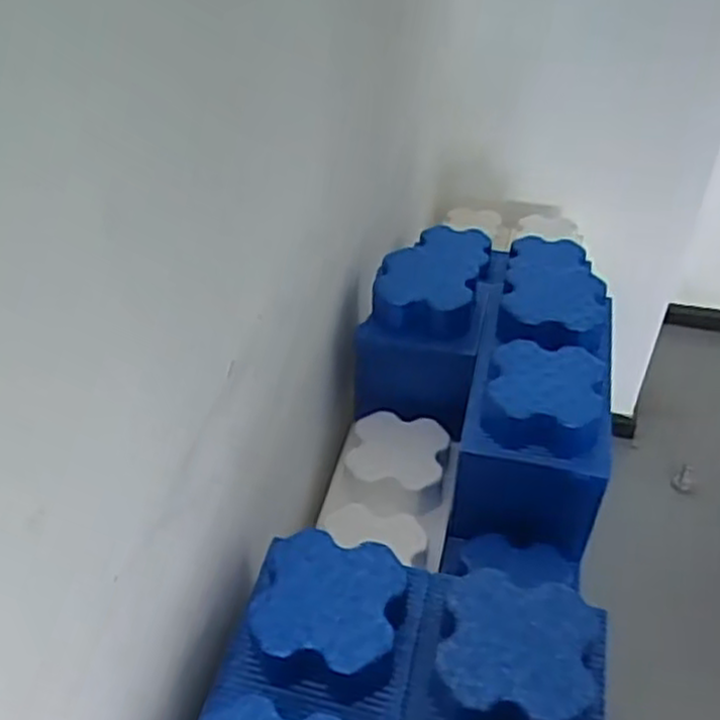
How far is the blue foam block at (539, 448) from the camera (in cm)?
88.0
